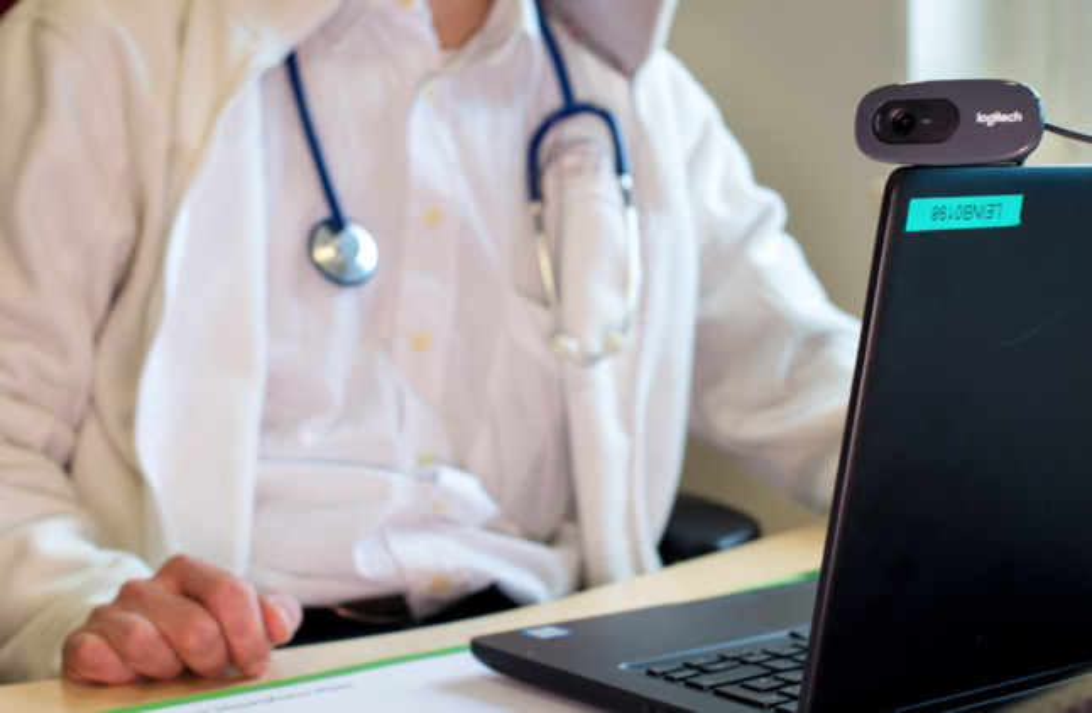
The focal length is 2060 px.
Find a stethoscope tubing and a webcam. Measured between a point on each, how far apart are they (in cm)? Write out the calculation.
Stethoscope tubing: at (315, 144), depth ≈ 130.6 cm
Webcam: at (950, 122), depth ≈ 77.2 cm
Difference in the image plane ≈ 30.2 cm
Depth difference = 130.6 − 77.2 = 53.4 cm
Total distance = √(difference in the image plane² + depth difference²) = √(30.2² + 53.4²) = 61.3 cm
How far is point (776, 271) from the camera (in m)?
1.487
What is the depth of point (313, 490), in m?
1.288
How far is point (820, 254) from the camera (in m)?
1.692
